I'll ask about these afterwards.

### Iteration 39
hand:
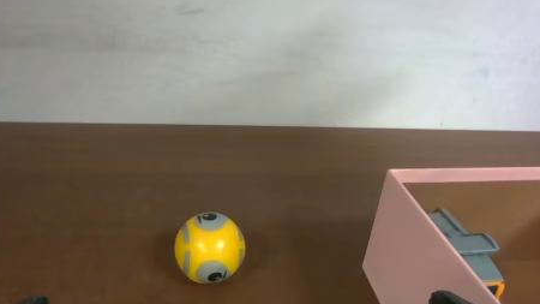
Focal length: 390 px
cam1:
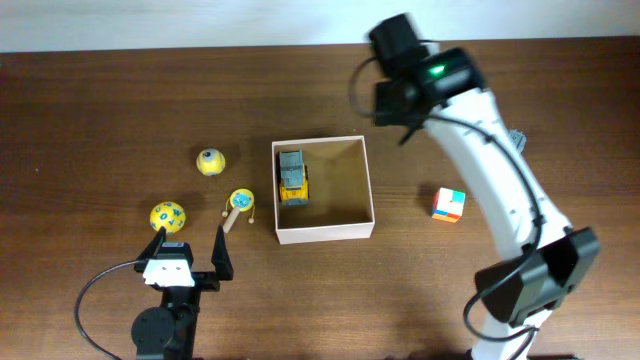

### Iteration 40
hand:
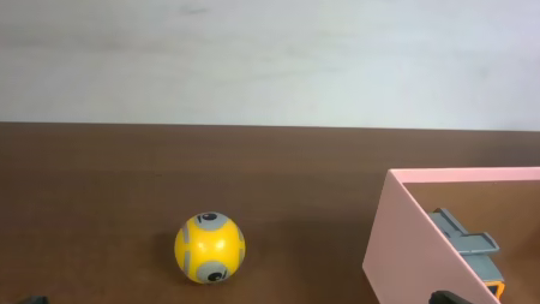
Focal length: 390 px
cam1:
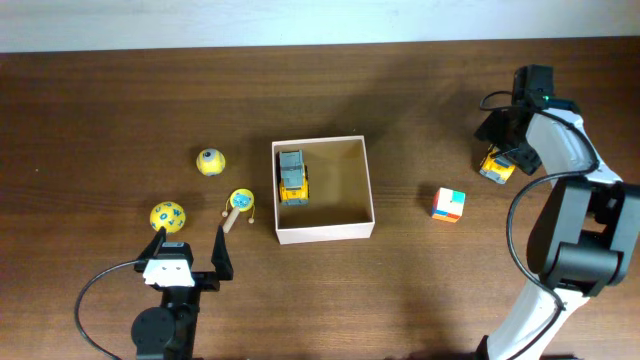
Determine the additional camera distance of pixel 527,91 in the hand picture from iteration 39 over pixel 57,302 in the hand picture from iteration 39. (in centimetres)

36.9 cm

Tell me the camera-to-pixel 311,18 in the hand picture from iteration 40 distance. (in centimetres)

57.0 cm

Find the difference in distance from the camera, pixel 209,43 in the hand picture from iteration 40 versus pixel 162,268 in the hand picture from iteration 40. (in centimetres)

23.5 cm

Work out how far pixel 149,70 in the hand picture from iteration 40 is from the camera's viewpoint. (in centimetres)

57.4 cm

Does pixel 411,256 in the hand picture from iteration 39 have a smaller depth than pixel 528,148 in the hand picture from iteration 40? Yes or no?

yes

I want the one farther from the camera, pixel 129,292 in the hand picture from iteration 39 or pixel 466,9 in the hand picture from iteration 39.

pixel 466,9 in the hand picture from iteration 39

